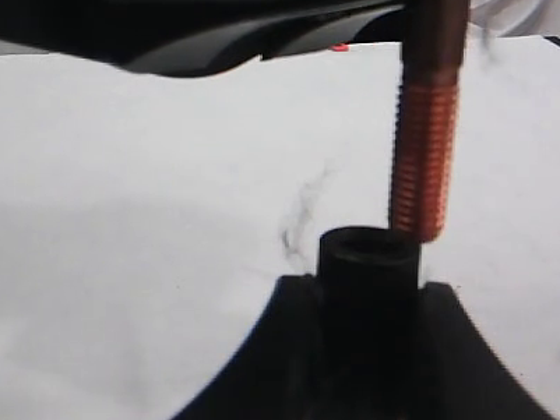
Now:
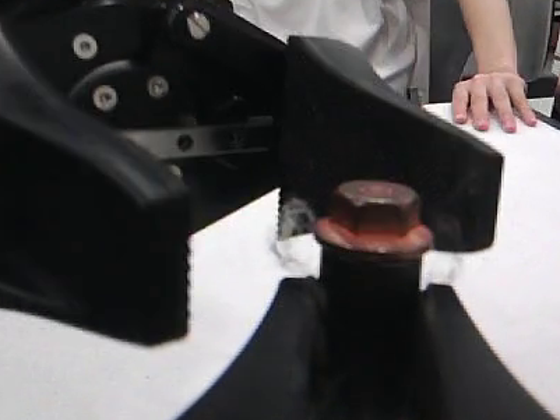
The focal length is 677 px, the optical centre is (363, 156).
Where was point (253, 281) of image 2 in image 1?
[283, 201]
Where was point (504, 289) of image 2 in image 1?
[538, 226]
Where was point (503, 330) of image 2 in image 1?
[534, 265]
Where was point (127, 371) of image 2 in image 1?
[157, 279]
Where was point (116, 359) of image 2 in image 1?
[146, 267]
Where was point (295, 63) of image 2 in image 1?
moved
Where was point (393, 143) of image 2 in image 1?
moved
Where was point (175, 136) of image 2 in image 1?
hidden
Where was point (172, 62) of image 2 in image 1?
moved
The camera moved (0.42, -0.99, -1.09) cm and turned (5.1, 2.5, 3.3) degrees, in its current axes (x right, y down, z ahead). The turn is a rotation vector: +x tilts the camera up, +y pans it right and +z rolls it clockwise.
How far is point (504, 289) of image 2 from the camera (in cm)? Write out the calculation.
In image 1: (538, 226)
Lens distortion: small
With the camera's turn undone = (538, 226) rotated by (-5.1, -2.5, -3.3) degrees = (514, 277)
Parallax in y = 277 - 289 = -12 px
Pixels from centre = 277 - 156 = 121 px
Depth = (focal length * move down - pixels from centre * move ahead) / parallax = (677 * (-0.99) - 121 * (-1.09)) / (-12) = (-670.23 - (-131.89)) / (-12) = -538.34 / (-12) = 44.9 cm
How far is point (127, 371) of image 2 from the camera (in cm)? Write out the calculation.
In image 1: (157, 279)
Lens distortion: small
With the camera's turn undone = (157, 279) rotated by (-5.1, -2.5, -3.3) degrees = (129, 358)
Parallax in y = 358 - 371 = -13 px
Pixels from centre = 358 - 156 = 202 px
Depth = (focal length * move down - pixels from centre * move ahead) / parallax = (677 * (-0.99) - 202 * (-1.09)) / (-13) = (-670.23 - (-220.18)) / (-13) = -450.05 / (-13) = 34.6 cm
